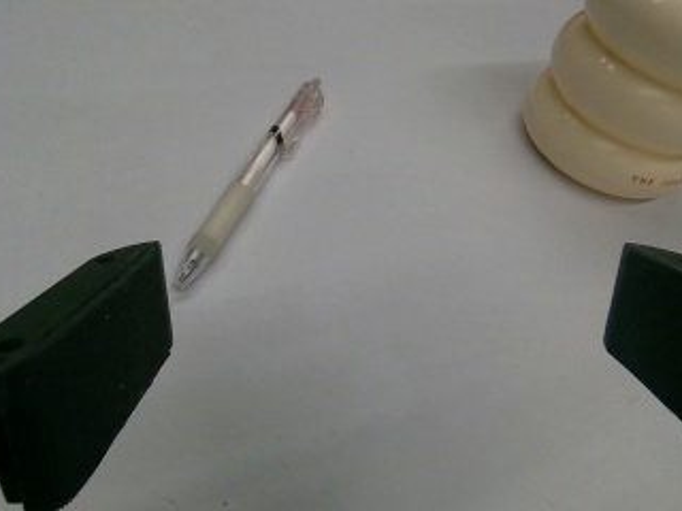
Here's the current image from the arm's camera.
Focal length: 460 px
**Range to the pen near (248,182)? Use inches.**
8.1

**camera to the cup near (653,96) distance pls
Use inches.**
8.0

**what depth is the surface at (135,320) at
Use inches.**
3.1

